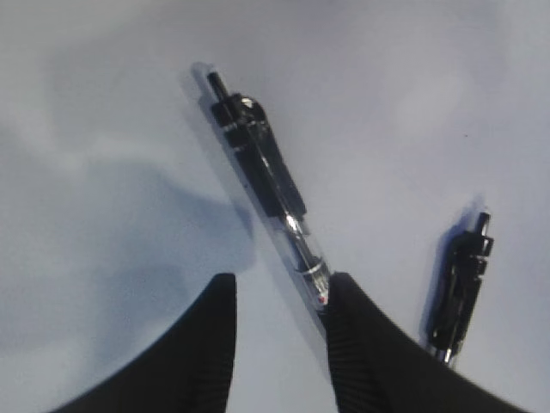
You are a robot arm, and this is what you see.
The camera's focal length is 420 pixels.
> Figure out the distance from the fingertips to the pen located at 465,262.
8.9 cm.
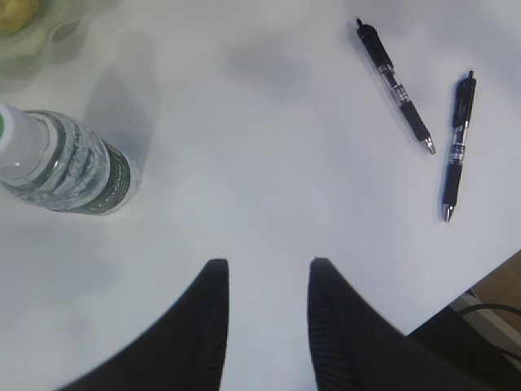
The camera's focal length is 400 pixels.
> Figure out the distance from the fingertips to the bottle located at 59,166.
17.0 cm.
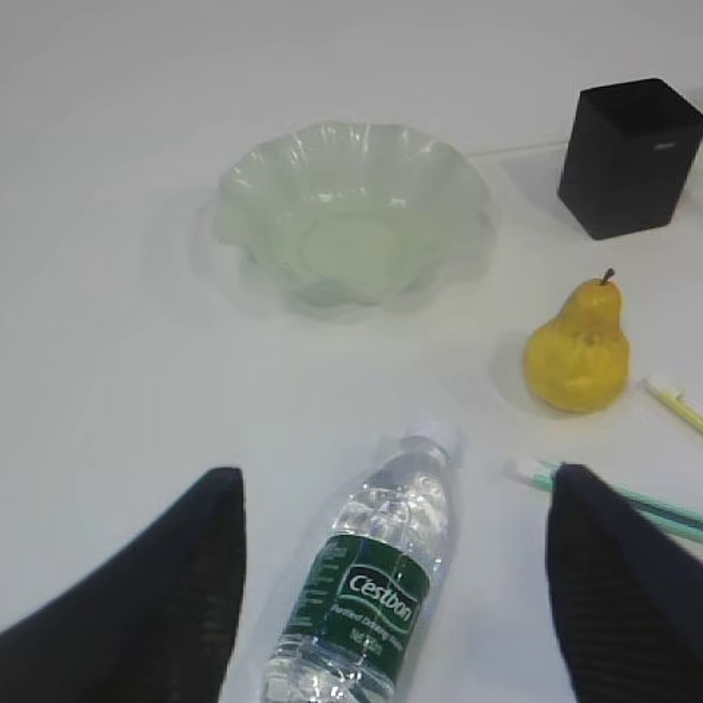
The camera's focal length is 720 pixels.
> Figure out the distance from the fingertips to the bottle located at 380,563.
25.4 cm.
